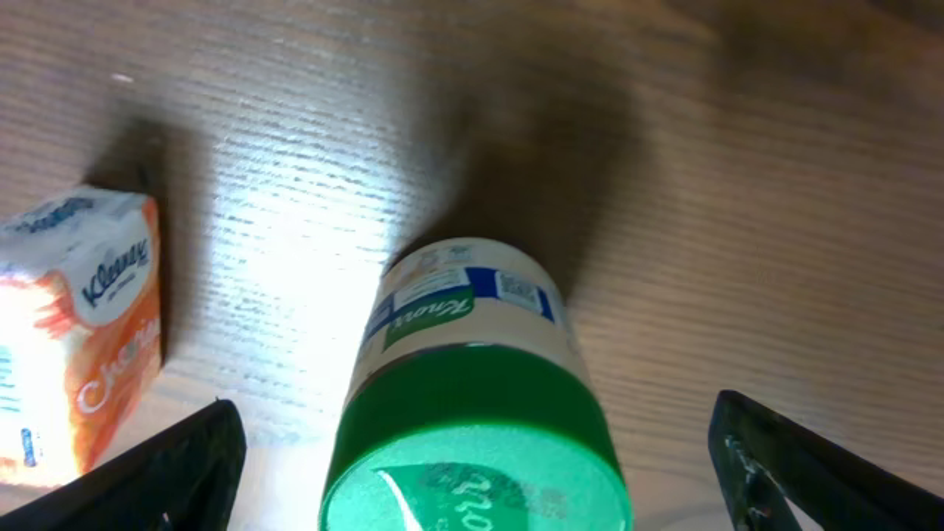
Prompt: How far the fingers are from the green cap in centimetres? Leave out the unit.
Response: 0.5

